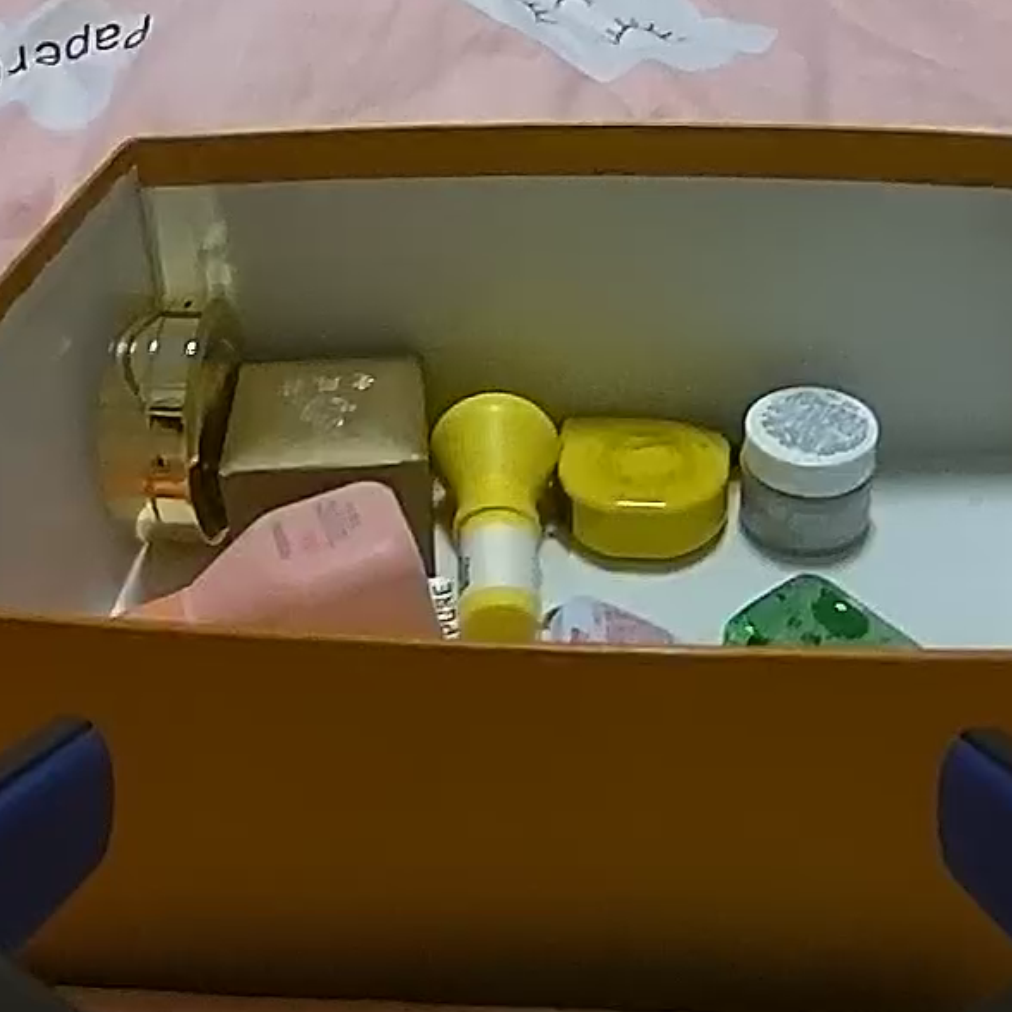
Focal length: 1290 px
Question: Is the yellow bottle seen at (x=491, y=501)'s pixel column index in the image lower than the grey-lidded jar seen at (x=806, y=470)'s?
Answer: Yes

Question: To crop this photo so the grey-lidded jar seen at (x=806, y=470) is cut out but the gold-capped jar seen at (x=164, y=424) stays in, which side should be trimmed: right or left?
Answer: Right

